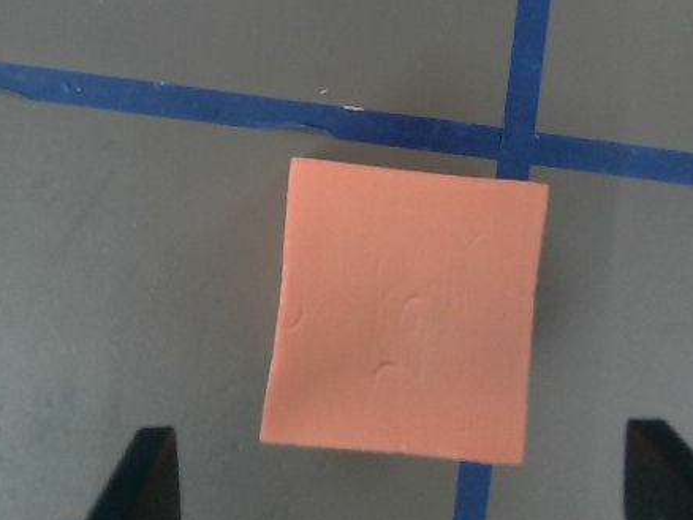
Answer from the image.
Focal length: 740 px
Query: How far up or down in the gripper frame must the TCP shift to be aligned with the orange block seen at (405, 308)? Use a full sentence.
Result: To bring the jaws onto the orange block seen at (405, 308) vertically in the wrist view, the gripper should travel 2.9 cm up.
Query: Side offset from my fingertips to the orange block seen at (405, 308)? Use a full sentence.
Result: Compared with the fingertips, the orange block seen at (405, 308) sits off to the side by 0.2 cm to the right.
